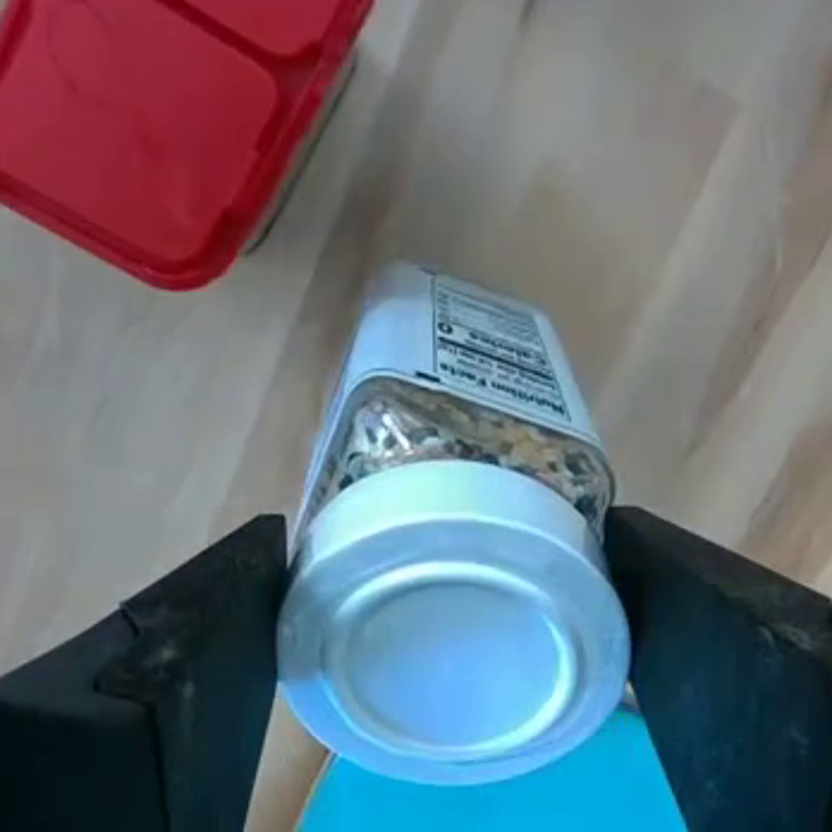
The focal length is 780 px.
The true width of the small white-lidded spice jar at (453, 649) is 4.2 centimetres.
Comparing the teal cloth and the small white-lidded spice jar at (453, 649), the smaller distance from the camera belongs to the small white-lidded spice jar.
